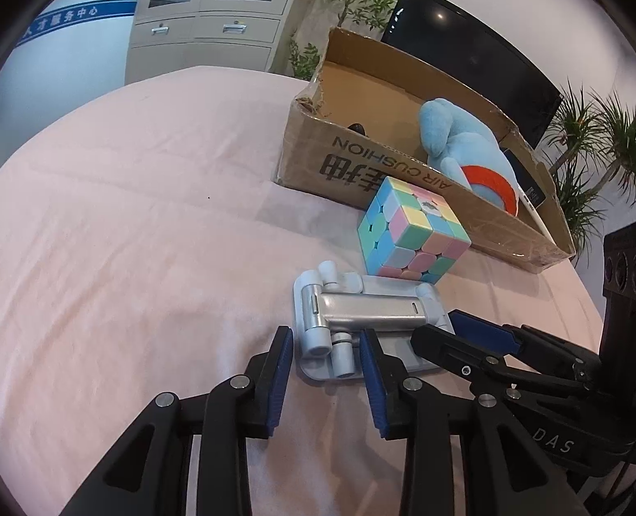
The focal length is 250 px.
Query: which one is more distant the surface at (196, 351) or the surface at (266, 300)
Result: the surface at (266, 300)
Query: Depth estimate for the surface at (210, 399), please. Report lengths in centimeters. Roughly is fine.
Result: 6 centimeters
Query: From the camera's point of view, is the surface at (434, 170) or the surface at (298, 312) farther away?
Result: the surface at (434, 170)
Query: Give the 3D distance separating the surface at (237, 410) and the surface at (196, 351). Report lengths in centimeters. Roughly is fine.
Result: 6 centimeters
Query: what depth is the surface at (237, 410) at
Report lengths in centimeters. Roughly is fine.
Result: 6 centimeters
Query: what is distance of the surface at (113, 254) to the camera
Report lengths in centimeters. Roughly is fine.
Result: 12 centimeters
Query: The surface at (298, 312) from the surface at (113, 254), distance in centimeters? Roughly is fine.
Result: 13 centimeters
